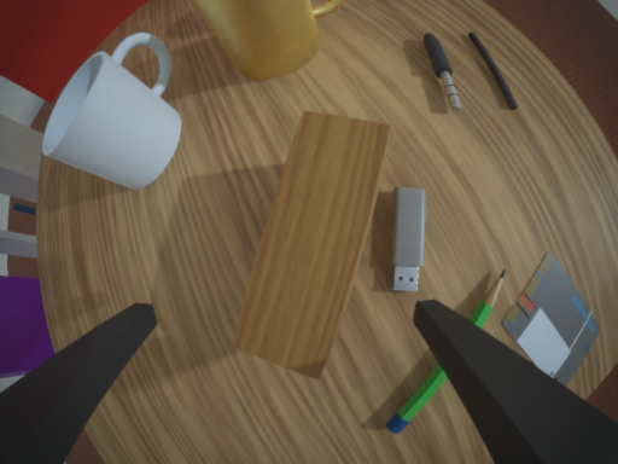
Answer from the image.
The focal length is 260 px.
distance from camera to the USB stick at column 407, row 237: 4.6 inches.
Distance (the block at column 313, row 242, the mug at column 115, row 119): 5.4 inches.
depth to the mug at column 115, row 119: 4.3 inches.
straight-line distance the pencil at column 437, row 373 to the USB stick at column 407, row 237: 2.8 inches.
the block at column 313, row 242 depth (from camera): 3.3 inches.
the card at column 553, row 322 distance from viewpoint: 3.7 inches.
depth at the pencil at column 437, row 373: 4.0 inches.
